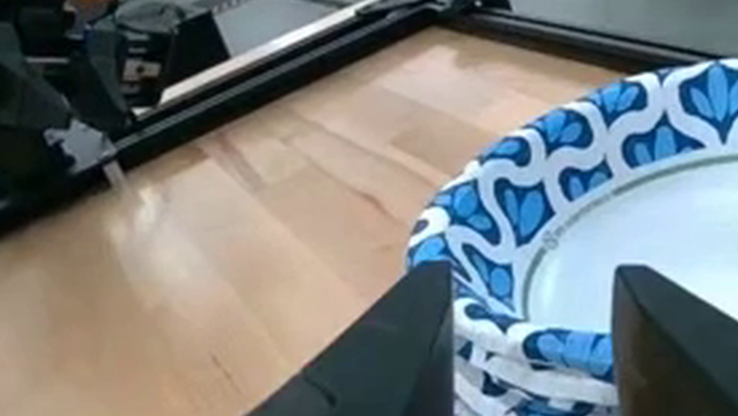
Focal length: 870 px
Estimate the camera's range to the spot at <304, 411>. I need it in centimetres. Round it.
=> 7
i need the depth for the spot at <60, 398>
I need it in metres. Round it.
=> 0.46
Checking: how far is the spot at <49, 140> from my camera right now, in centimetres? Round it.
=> 73
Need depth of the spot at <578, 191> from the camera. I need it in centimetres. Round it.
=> 32
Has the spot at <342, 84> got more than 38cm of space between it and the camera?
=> yes
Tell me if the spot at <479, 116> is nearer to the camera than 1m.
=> yes
